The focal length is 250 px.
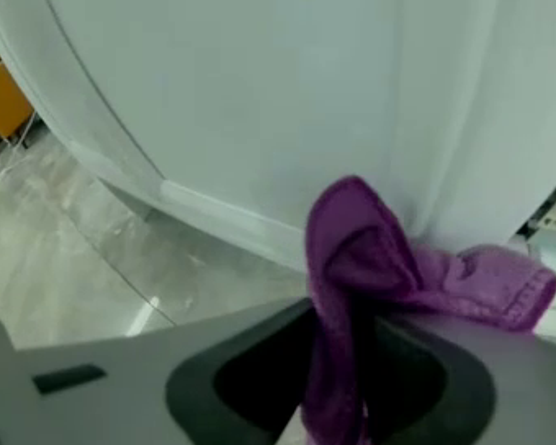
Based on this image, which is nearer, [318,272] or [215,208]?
[318,272]

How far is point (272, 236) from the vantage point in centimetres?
18.3

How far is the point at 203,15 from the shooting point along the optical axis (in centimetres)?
5.8

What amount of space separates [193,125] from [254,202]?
0.06m

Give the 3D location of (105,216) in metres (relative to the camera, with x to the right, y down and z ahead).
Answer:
(-0.479, -0.001, 0.652)

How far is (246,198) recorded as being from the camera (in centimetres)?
15.9

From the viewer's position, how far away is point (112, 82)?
0.394ft

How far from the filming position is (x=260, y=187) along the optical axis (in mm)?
135

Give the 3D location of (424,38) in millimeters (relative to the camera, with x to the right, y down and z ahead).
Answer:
(29, -37, 36)

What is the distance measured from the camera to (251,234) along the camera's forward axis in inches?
7.70

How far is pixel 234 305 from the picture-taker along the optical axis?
436mm

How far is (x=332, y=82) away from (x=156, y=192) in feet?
0.72

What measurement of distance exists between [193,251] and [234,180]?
16.02 inches

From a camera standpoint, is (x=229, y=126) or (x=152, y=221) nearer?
(x=229, y=126)

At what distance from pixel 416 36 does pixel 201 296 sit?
1.599 feet

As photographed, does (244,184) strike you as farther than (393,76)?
Yes

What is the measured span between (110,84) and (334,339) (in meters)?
0.17

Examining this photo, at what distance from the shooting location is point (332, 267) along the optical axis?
10.0 cm

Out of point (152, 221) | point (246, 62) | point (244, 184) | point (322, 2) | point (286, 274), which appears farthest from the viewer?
point (152, 221)

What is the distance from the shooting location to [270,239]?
0.620ft

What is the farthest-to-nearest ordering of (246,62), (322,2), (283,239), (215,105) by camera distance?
1. (283,239)
2. (215,105)
3. (246,62)
4. (322,2)

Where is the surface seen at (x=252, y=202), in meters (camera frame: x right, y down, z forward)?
(-0.016, -0.013, 0.159)

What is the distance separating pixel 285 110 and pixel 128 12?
0.07 metres
